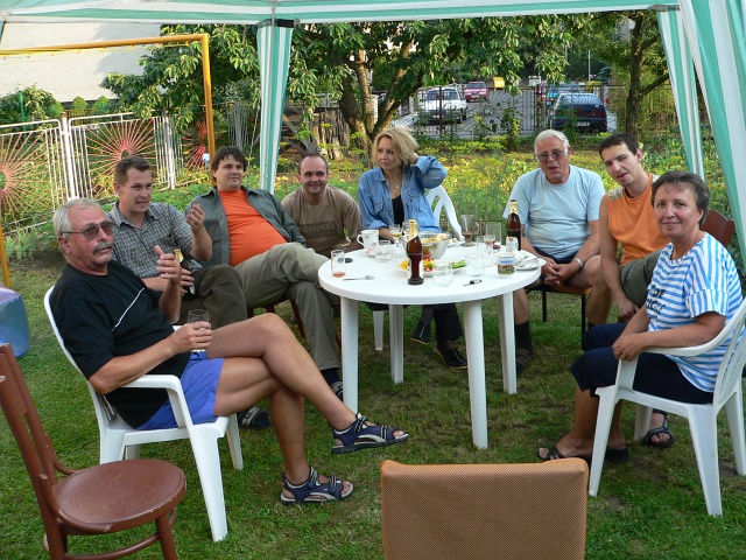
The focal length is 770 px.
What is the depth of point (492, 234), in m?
4.066
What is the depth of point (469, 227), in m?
4.207
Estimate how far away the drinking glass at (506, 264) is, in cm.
360.9
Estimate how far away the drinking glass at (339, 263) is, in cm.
392.2
